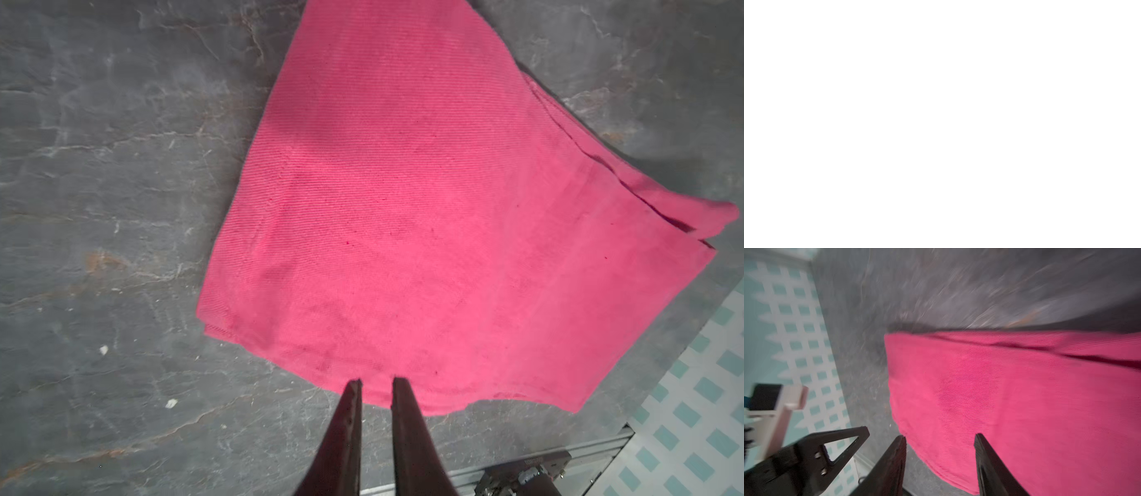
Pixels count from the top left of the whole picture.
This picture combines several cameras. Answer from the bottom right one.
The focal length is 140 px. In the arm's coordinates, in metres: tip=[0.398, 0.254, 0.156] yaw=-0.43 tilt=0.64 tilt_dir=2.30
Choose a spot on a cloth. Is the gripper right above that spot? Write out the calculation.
Cloth: at (1012, 398)
Spot straight below the gripper: (990, 391)
Error right in the picture ≈ 0.028 m
Error up in the picture ≈ -0.005 m
Picture right, in the arm's axes = (cos(yaw), sin(yaw)) = (cos(-0.43), sin(-0.43)) = (0.909, -0.417)
Picture up, in the arm's axes = (-sin(yaw), cos(yaw)) = (0.417, 0.909)
Move = error right * picture right + error up * picture up = 0.028 * (0.909, -0.417) + (-0.005) * (0.417, 0.909) = (0.023, -0.016) m
Goal = tip + move = (0.398, 0.254) + (0.023, -0.016) = (0.421, 0.238) m
Distance to move = sqrt(0.023^2 + (-0.016)^2) = 0.028 m
Lined up (within 0.02 m)? 0.028 >= 0.02, so no
